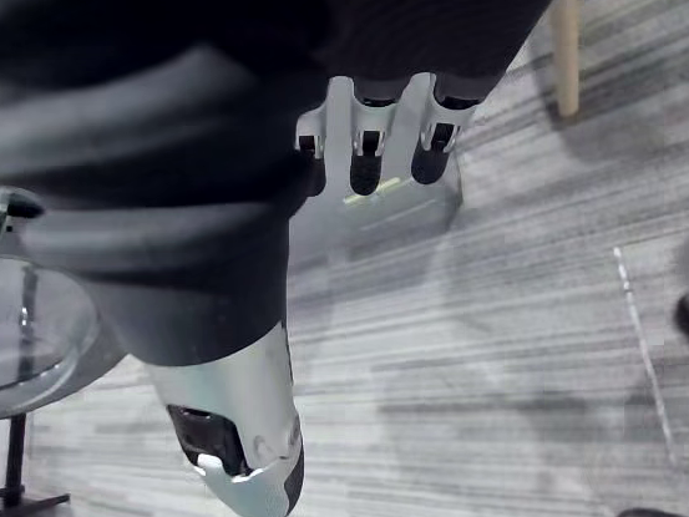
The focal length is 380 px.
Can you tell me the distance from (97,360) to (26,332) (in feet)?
0.452

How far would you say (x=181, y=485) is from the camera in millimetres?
888

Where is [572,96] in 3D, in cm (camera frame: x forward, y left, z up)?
(52.3, -30.4, 21.6)

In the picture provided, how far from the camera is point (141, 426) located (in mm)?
1014

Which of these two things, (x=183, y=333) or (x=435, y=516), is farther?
(x=435, y=516)

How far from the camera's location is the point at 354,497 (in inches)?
25.51

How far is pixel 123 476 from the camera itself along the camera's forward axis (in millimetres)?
1013

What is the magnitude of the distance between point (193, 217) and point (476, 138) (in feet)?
2.245

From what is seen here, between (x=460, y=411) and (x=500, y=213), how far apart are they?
12.64 inches

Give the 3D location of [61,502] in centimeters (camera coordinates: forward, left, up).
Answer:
(116.8, 93.7, -80.8)

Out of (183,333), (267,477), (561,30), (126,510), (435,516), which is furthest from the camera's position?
(126,510)

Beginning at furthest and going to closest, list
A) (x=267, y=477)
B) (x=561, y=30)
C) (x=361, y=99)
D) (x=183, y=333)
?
(x=561, y=30) > (x=361, y=99) > (x=267, y=477) > (x=183, y=333)

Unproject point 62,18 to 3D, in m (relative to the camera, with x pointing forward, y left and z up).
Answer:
(0.035, 0.026, 0.022)

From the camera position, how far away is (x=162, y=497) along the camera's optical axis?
913 mm

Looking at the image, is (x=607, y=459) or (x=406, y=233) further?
(x=406, y=233)

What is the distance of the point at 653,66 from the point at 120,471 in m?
1.467

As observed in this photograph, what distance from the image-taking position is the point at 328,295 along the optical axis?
0.761 metres

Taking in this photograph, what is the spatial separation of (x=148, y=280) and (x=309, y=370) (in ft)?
2.406

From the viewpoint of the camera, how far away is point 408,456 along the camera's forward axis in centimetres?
61.3

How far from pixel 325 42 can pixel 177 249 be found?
1.31 inches

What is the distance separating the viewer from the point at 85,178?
0.046m

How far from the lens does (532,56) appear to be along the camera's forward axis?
0.637 m
